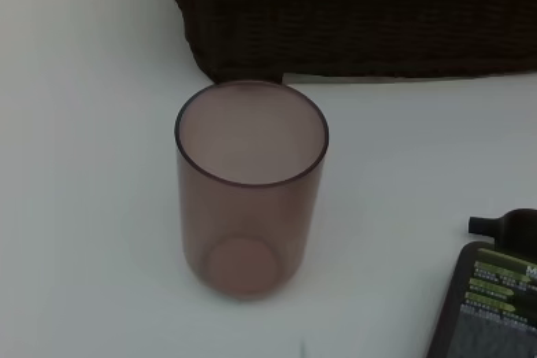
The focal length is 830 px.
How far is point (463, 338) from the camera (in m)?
0.389
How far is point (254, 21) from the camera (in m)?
0.478
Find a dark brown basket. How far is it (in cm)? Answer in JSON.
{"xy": [425, 6], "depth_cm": 47.8}
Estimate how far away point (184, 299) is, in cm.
43.6
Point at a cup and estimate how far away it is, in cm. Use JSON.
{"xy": [251, 136], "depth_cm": 41.2}
